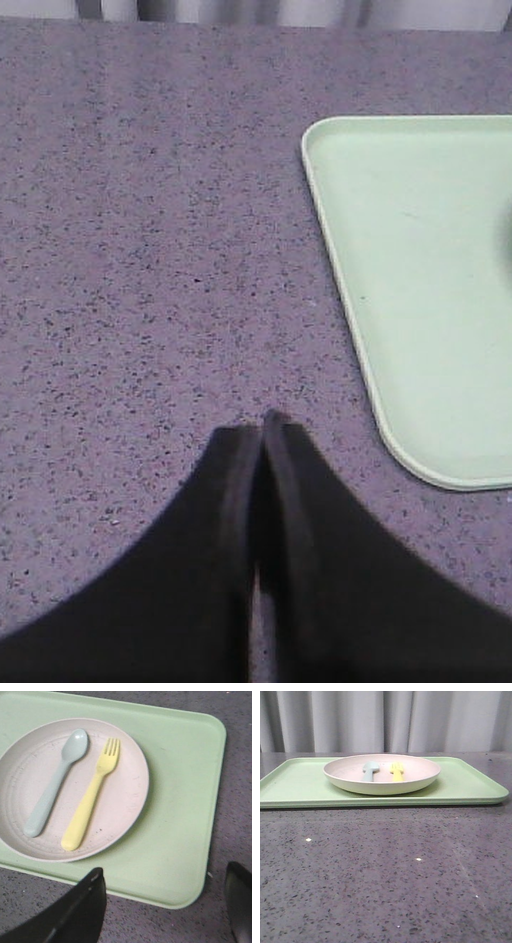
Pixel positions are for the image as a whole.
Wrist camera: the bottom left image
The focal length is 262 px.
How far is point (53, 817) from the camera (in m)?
0.33
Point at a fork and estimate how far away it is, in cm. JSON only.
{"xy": [90, 803], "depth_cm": 32.9}
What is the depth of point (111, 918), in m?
0.28
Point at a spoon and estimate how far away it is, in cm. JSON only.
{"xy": [53, 782], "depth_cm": 34.0}
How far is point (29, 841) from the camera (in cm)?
30.7
